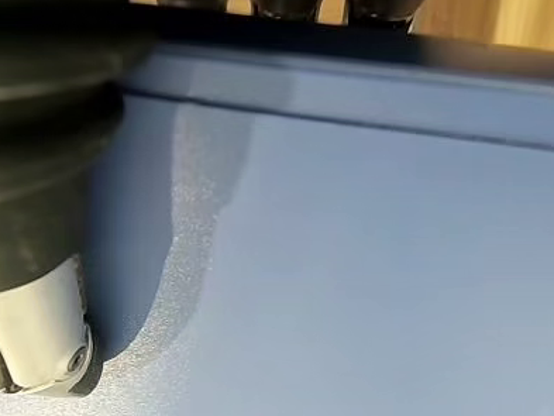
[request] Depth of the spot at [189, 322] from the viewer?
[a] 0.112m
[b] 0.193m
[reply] a
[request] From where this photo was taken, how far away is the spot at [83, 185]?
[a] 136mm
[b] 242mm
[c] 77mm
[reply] c
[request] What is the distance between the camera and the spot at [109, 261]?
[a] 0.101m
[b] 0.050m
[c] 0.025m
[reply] a
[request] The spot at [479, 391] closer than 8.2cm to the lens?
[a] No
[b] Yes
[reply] a
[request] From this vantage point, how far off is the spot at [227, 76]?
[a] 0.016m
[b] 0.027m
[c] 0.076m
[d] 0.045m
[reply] c
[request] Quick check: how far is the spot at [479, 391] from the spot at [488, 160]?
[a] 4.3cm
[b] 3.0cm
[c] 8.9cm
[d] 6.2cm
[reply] d
